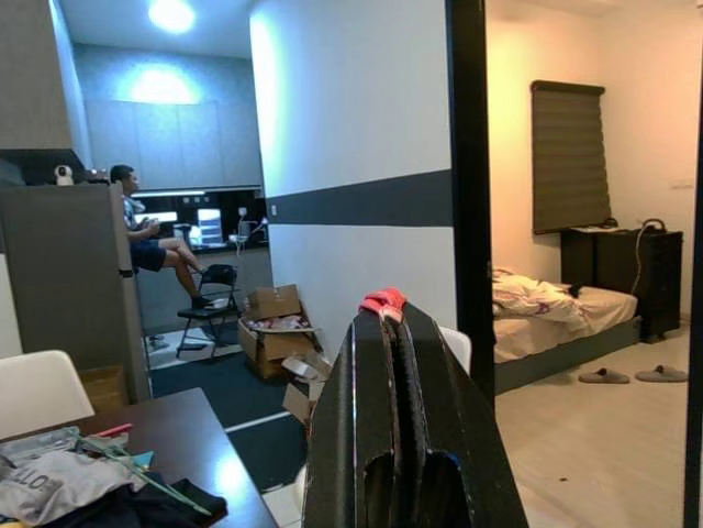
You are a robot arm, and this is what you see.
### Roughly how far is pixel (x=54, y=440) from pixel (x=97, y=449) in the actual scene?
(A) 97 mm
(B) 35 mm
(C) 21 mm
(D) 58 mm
(A)

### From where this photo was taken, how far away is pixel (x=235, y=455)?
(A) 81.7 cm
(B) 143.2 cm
(A)

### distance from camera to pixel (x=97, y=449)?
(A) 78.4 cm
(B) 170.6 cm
(A)

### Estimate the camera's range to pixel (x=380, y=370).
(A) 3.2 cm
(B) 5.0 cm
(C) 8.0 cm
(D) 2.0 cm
(C)

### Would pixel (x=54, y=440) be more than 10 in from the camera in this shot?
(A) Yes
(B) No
(A)

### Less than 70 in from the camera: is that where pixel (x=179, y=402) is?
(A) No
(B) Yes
(B)

